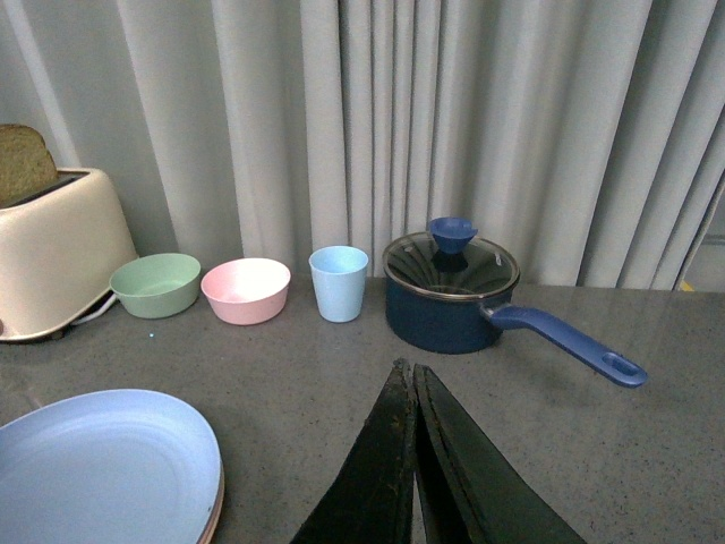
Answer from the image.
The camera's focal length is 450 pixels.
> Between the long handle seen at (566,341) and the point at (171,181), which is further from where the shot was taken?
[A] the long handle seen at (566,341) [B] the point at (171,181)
B
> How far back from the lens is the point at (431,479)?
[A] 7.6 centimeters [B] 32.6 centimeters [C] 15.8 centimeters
A
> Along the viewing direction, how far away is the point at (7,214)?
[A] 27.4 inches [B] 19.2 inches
B
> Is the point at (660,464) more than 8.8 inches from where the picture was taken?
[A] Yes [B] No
A
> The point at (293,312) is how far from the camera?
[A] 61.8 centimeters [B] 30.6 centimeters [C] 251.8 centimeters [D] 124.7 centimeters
A
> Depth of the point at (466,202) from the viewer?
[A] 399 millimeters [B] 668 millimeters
B
